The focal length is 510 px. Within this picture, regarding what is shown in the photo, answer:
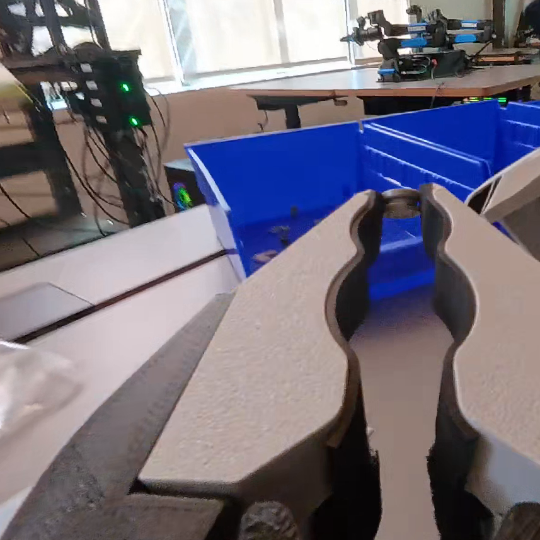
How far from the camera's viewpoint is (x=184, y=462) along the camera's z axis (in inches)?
2.84

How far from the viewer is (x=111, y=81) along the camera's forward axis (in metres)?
1.416

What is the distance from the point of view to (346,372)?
3.12 inches

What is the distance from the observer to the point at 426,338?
1.162 feet

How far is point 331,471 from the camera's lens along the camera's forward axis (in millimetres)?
73

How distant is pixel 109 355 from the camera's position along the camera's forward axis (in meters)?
0.419

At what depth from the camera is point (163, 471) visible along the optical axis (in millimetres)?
72

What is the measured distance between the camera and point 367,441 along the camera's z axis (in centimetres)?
27.0

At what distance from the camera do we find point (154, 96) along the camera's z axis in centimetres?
290.9
